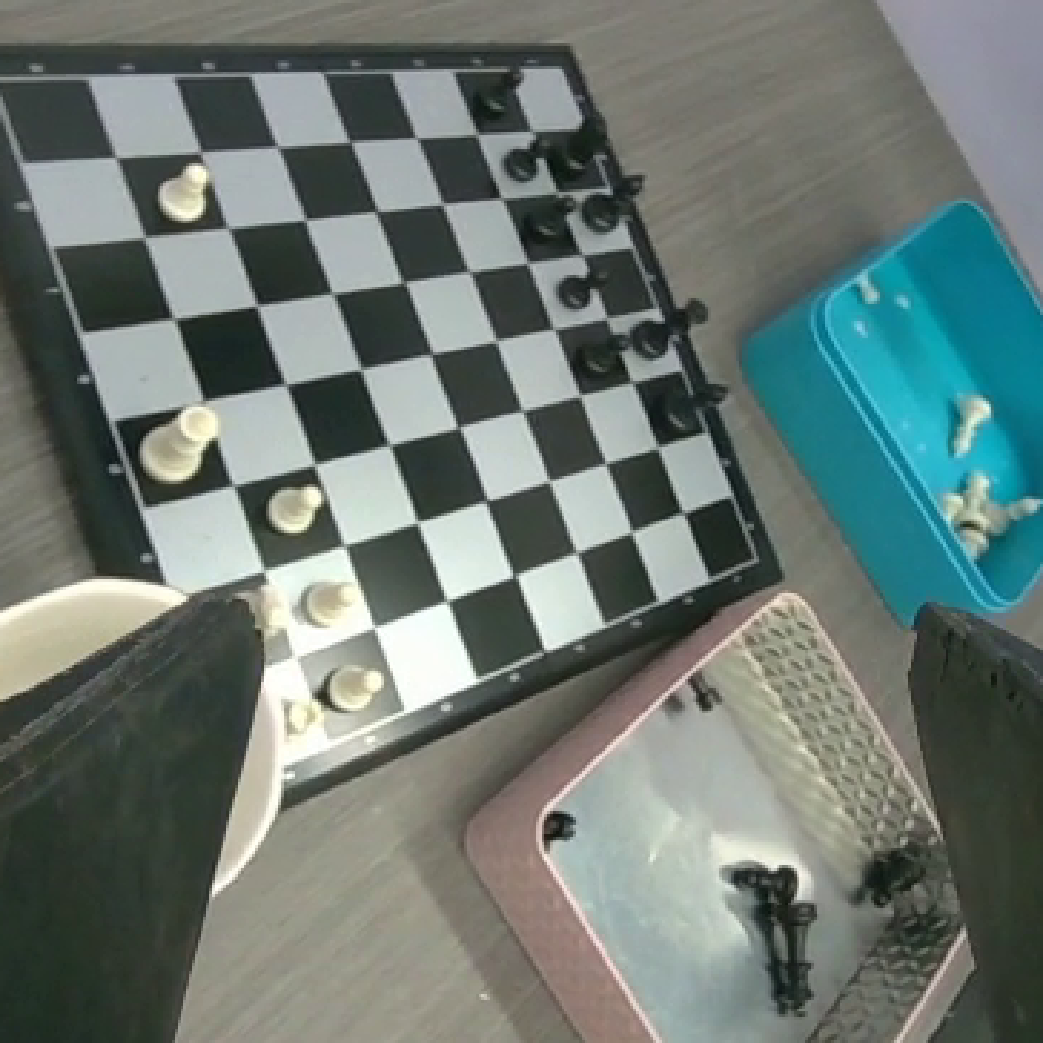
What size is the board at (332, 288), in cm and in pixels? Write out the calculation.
Actual size ≈ 27.8 cm
Edges: (242, 47), (491, 709)
Apparent size = √((491 − 242)² + (709 − 47)²) = 707 px
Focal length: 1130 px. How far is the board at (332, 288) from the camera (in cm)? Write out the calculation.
Distance from the camera = focal length × actual size / apparent size = 1130 × 27.8 / 707 = 44.4 cm
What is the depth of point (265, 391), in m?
0.41
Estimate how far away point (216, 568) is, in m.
0.38
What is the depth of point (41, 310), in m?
0.37
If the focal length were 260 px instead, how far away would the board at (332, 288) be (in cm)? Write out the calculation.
Distance from the camera = focal length × actual size / apparent size = 260 × 27.8 / 707 = 10.2 cm
